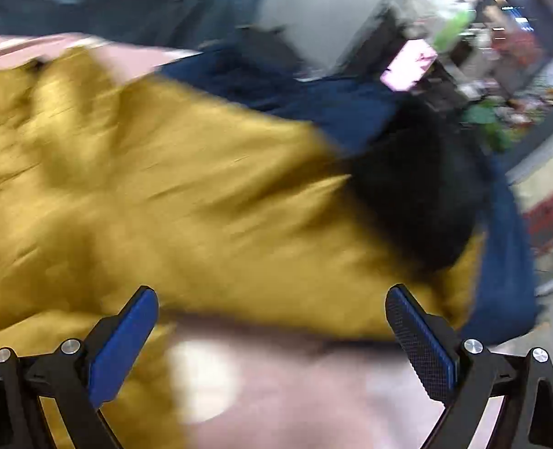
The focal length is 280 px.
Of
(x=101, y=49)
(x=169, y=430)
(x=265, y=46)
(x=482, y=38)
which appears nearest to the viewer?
(x=169, y=430)

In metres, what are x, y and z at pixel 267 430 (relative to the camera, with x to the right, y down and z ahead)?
(-0.007, 0.175, 0.191)

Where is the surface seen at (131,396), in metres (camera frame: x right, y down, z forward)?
(-0.115, 0.140, 0.172)

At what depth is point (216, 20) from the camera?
80.8cm

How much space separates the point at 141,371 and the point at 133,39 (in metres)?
1.067

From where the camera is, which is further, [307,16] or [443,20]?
[307,16]

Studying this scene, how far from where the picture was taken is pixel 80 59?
234 mm

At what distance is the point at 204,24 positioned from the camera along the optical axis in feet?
2.631

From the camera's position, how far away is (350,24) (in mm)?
1136

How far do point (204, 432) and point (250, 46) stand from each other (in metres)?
1.245

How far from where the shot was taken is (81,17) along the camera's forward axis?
2.122 feet

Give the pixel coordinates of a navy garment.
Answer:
(316, 102)

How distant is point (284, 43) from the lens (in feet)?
3.722

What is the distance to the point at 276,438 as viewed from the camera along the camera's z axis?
188 mm

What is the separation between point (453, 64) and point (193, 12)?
0.915 metres

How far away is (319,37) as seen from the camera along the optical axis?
1.252 meters

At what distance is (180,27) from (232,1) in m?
0.204

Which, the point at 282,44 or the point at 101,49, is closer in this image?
the point at 101,49
